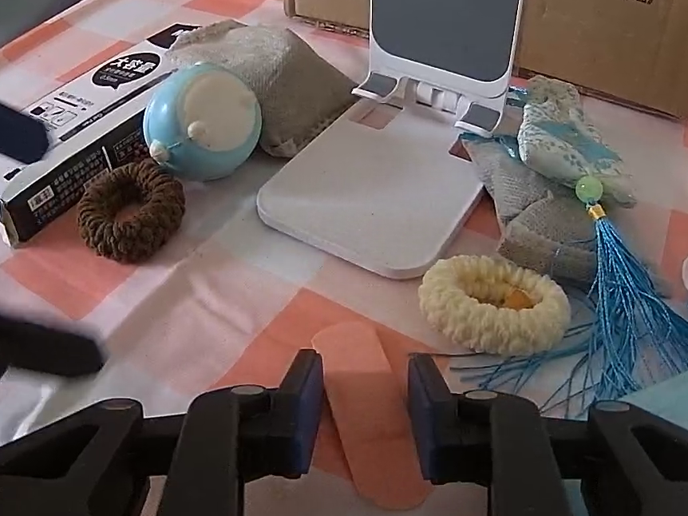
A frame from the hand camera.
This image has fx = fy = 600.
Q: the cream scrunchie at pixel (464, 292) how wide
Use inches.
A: roughly 1.8 inches
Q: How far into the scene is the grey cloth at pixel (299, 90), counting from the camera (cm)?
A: 25.5 centimeters.
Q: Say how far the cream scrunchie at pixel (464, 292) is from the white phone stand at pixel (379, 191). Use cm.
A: 6.7 centimeters
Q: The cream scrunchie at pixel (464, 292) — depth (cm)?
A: Roughly 17.6 centimeters from the viewpoint.
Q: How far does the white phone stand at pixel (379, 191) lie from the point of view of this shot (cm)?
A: About 22.9 centimeters.
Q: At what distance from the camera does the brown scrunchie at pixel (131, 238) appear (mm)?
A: Estimated at 200 millimeters.
